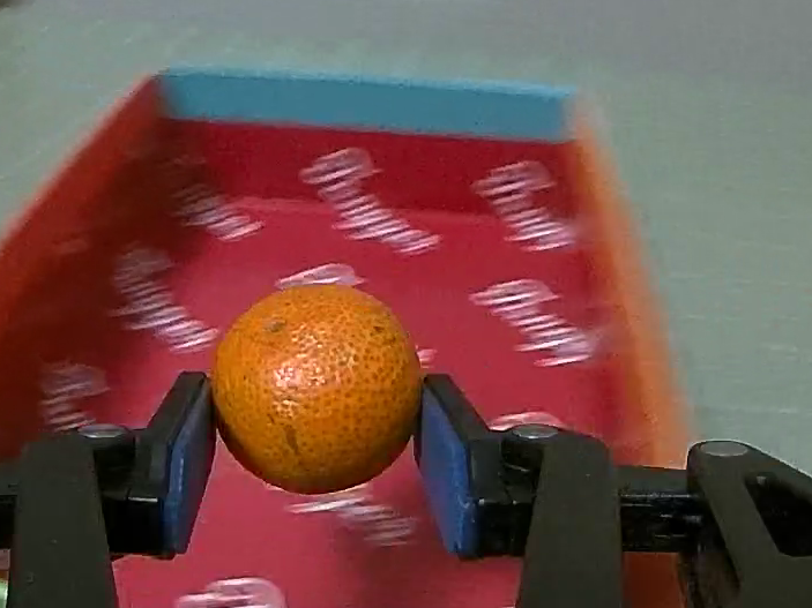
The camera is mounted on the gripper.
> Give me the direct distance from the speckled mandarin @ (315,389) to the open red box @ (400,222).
8.9 in
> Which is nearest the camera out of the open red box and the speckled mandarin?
the speckled mandarin
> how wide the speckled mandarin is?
1.2 in
